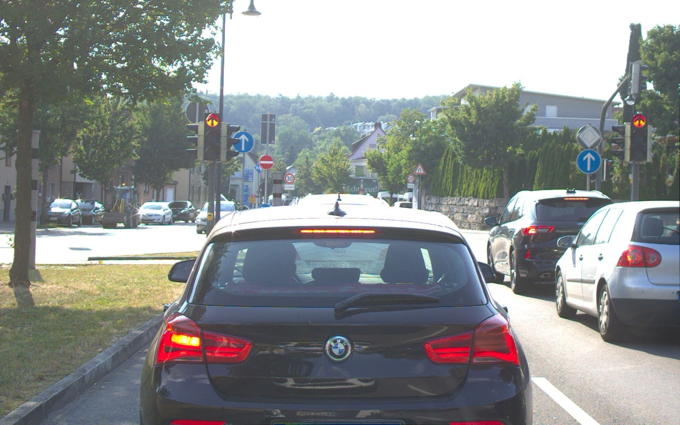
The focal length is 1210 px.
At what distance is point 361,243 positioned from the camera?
5.28 meters

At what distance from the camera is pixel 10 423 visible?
738 cm

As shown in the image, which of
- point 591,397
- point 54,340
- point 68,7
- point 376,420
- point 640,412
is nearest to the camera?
point 376,420

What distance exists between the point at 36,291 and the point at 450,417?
13.0 m

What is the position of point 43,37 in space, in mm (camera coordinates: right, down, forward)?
(-3791, -2188, 15622)

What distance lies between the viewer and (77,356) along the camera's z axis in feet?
33.4

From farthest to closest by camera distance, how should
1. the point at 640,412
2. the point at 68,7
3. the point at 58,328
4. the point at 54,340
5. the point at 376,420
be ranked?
the point at 68,7, the point at 58,328, the point at 54,340, the point at 640,412, the point at 376,420

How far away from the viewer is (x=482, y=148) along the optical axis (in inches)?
2423

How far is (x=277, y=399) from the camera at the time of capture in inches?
192

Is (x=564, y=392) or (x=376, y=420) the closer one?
(x=376, y=420)

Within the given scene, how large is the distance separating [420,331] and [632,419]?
3895 millimetres

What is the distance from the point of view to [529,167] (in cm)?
6475

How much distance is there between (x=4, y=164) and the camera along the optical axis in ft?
216

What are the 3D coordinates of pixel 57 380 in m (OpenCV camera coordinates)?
(-2.09, 1.28, 9.08)

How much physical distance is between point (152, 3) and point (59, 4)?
1.89m

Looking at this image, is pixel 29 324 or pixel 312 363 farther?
pixel 29 324

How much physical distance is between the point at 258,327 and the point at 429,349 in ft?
2.28

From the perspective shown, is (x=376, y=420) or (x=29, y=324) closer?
(x=376, y=420)

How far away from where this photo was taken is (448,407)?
489 cm

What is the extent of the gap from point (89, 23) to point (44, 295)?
3797 mm

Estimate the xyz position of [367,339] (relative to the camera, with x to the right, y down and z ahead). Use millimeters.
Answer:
(120, 520, 4821)

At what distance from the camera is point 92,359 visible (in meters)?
10.2

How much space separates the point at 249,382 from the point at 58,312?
31.8ft
